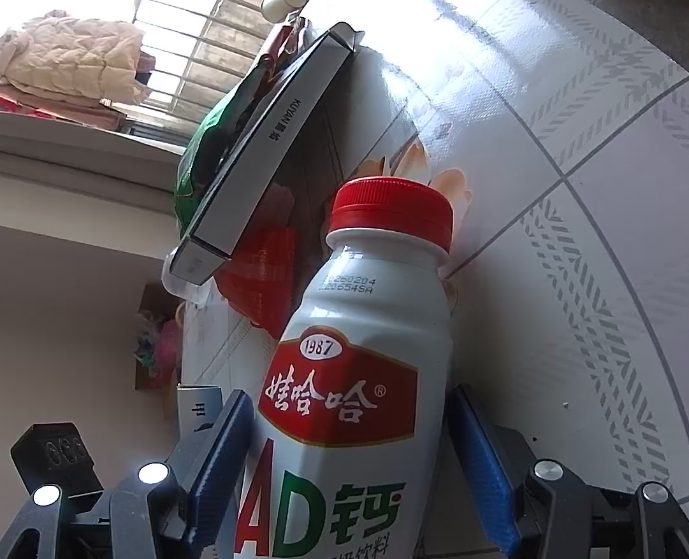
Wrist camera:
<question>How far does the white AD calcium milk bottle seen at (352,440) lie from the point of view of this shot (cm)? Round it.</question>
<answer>9</answer>
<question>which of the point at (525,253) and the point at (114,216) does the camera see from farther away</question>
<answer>point at (114,216)</answer>
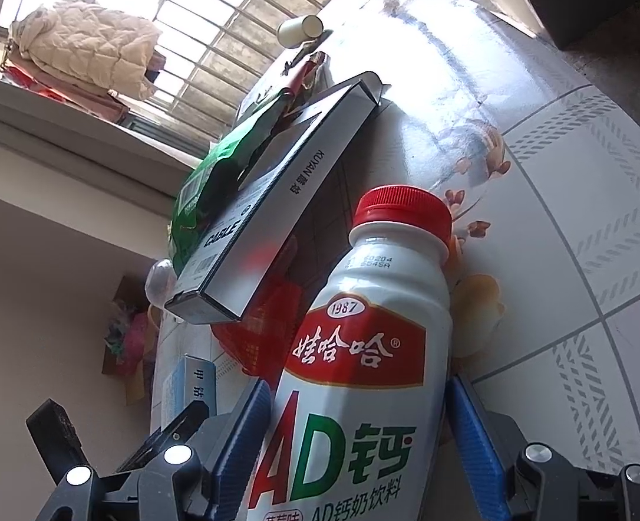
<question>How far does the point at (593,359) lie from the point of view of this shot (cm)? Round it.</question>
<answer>9</answer>
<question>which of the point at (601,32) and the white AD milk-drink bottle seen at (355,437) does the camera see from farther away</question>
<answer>point at (601,32)</answer>
